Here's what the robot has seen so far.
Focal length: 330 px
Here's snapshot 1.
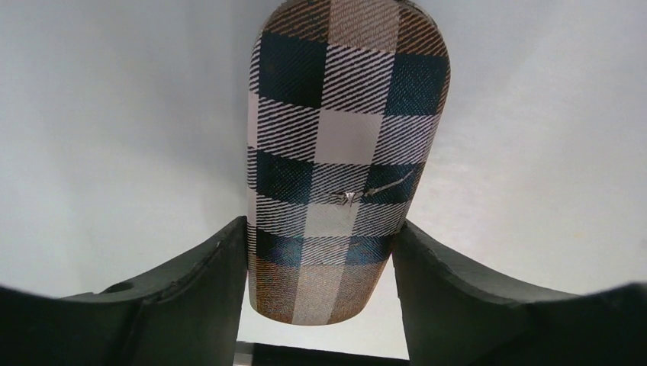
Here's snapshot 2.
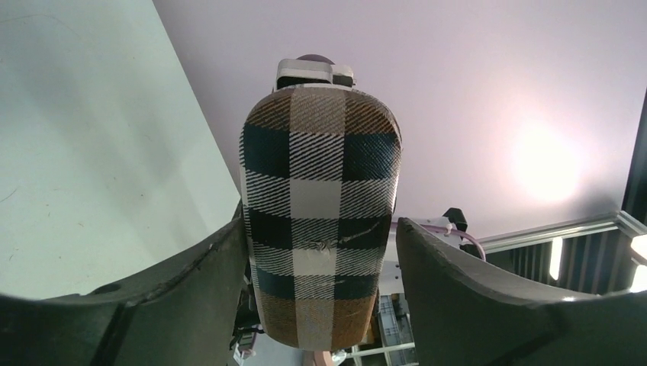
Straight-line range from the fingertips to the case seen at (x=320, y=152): 5 cm.
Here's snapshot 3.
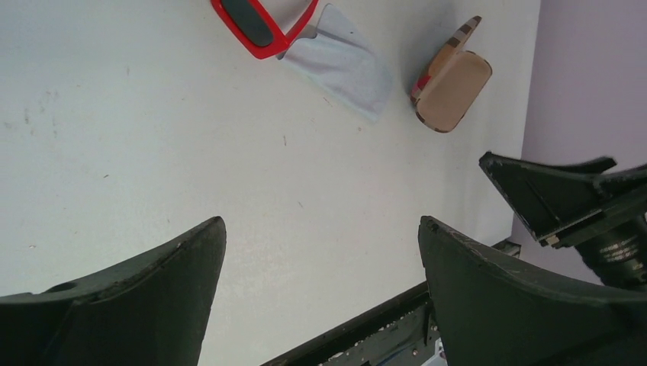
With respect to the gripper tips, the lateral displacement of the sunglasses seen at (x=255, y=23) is 5 cm left.
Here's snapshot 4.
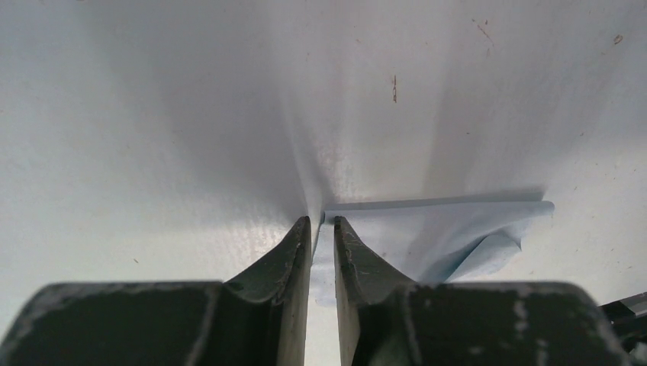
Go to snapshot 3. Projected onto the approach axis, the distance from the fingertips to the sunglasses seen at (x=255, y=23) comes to 18 cm.
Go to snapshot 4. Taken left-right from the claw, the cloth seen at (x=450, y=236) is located 7 cm right.
